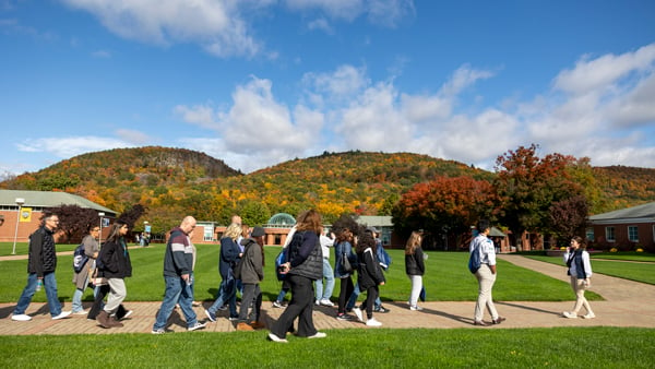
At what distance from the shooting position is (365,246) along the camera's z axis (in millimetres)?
7812

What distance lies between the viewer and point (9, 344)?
5332 mm

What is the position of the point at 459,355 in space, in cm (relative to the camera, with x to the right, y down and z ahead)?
(165, 214, 510)

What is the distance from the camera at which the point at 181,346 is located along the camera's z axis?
5332 millimetres

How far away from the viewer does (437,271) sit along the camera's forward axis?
57.1ft

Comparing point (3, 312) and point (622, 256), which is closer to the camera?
point (3, 312)

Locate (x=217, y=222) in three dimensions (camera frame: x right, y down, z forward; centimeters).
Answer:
(-2050, 704, 7606)

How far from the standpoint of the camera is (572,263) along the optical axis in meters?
8.98

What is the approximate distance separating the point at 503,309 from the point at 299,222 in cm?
611

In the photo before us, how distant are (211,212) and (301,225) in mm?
76420

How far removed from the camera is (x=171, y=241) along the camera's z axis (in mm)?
6352

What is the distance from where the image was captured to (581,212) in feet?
110

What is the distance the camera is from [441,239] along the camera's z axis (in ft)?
188

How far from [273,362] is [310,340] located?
1.28 metres

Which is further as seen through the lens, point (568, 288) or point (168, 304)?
point (568, 288)

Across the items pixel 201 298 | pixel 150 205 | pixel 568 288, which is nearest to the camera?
pixel 201 298

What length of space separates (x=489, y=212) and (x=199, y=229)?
143ft

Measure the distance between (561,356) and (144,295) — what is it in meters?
9.12

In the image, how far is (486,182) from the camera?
47875mm

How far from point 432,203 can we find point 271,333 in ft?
148

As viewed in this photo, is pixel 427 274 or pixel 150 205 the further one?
pixel 150 205

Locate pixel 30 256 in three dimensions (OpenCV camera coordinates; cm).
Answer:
(-538, 129, 736)

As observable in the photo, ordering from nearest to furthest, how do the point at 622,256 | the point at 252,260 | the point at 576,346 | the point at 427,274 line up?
the point at 576,346 → the point at 252,260 → the point at 427,274 → the point at 622,256
